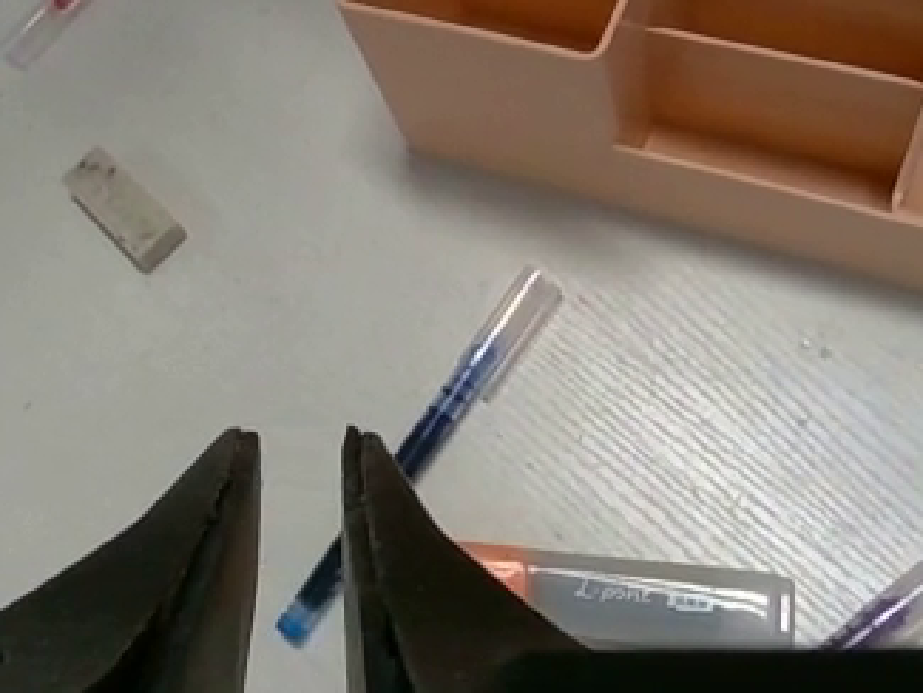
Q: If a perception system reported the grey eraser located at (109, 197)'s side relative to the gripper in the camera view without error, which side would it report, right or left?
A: left
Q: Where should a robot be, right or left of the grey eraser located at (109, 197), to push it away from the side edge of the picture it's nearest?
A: left
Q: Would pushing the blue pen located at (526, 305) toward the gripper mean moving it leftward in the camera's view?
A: yes
